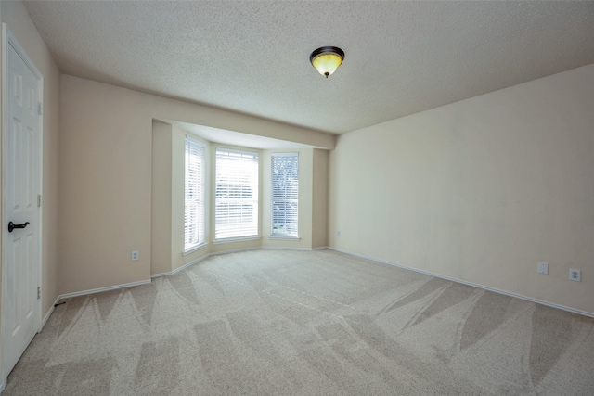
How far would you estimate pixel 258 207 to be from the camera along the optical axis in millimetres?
5812

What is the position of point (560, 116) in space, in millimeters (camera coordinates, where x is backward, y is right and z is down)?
(-2850, 3046, -946)

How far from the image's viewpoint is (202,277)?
373 cm

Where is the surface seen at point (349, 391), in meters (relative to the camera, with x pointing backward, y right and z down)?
(-1.57, 0.34, 1.24)

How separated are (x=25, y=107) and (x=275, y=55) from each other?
2153 mm

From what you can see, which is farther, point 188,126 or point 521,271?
point 188,126

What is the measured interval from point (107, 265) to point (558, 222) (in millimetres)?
5529

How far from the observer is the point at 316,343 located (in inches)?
82.1

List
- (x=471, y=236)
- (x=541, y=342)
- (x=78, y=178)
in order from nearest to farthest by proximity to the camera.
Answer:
1. (x=541, y=342)
2. (x=78, y=178)
3. (x=471, y=236)

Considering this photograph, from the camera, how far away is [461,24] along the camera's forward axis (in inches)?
81.8

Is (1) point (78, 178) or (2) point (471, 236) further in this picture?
(2) point (471, 236)

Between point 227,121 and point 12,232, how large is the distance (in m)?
3.03

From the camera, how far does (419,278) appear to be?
3809mm

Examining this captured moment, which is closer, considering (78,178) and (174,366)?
(174,366)

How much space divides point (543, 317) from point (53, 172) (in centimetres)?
548

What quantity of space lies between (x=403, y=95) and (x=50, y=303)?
4966 millimetres

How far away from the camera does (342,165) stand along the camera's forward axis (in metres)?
5.63

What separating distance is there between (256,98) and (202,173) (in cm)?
200

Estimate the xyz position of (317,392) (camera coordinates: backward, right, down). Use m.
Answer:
(-1.57, 0.13, 1.24)

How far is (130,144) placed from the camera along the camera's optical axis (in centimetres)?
332

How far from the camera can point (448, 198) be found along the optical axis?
12.6 feet

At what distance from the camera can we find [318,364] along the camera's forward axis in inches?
72.2

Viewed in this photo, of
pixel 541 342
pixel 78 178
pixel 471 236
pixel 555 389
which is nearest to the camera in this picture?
pixel 555 389
